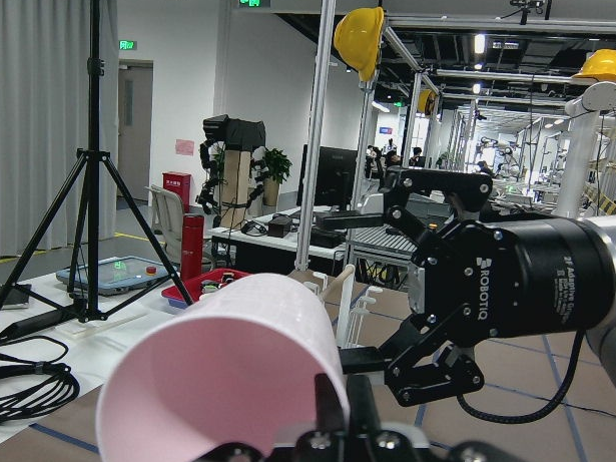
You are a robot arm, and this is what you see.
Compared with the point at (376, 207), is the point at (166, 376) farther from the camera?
Nope
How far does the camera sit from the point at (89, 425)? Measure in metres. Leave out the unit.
0.637
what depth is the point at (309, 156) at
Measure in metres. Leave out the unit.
1.396
